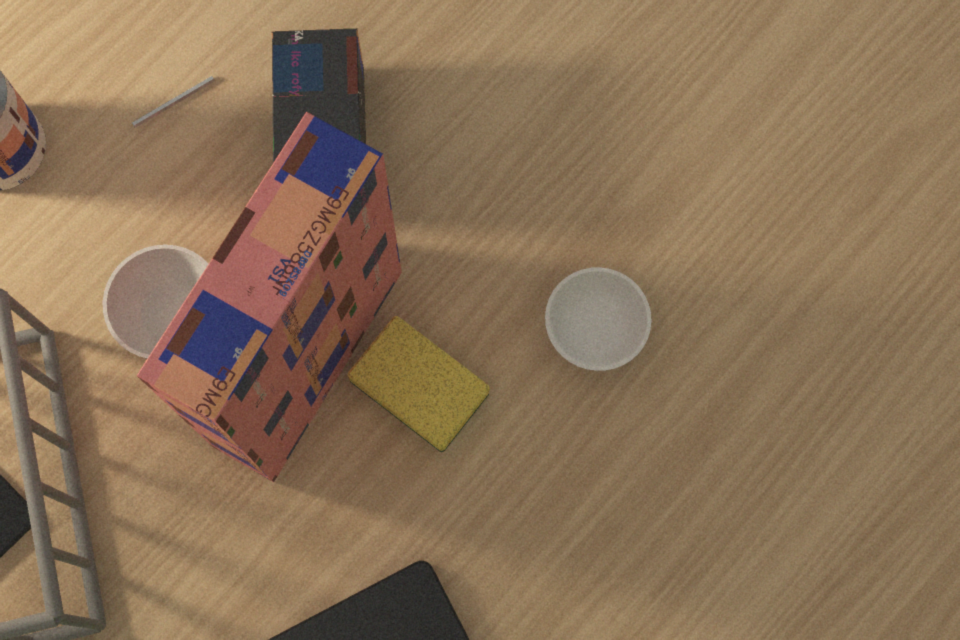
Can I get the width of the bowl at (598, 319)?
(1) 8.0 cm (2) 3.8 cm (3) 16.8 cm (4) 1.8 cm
1

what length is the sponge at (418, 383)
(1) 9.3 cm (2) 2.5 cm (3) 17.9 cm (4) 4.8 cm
1

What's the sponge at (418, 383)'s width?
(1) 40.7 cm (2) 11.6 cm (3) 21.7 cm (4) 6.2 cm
4

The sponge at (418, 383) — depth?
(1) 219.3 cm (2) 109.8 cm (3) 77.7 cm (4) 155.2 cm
2

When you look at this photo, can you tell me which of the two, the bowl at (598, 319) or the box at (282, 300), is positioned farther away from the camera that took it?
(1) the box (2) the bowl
2

